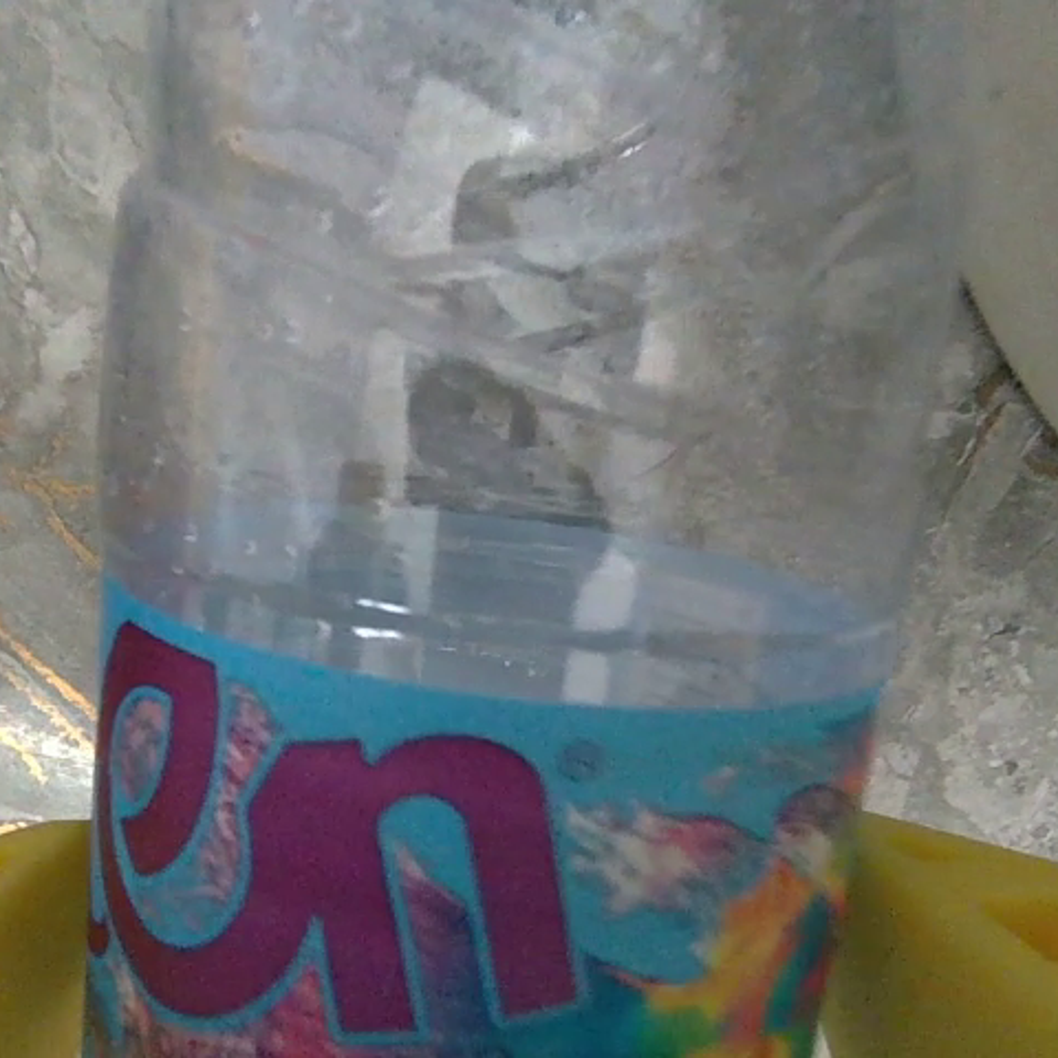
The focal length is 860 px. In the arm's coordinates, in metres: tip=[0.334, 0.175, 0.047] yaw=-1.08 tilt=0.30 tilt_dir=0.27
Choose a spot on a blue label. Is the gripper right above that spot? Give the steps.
Blue label: at (353, 865)
Going straight down, the gripper lands at: (434, 743)
Gap right in the image ~ -0.009 m
Gap up in the image ~ 0.019 m, ignoring height (the point only appears below the landing spot because of the viewpoint)
Image right, in the arm's axes = (cos(yaw), sin(yaw)) = (cos(-1.08), sin(-1.08)) = (0.471, -0.882)
Image up, in the arm's axes = (-sin(yaw), cos(yaw)) = (0.882, 0.471)
Move = gap right * image right + gap up * image up = -0.009 * (0.471, -0.882) + 0.019 * (0.882, 0.471) = (0.013, 0.017) m
New position = tip + move = (0.334, 0.175) + (0.013, 0.017) = (0.347, 0.192) m
Length of the move = sqrt(0.013**2 + 0.017**2) = 0.021 m
Lined up (within 0.02 m)? 0.021 >= 0.02, so no
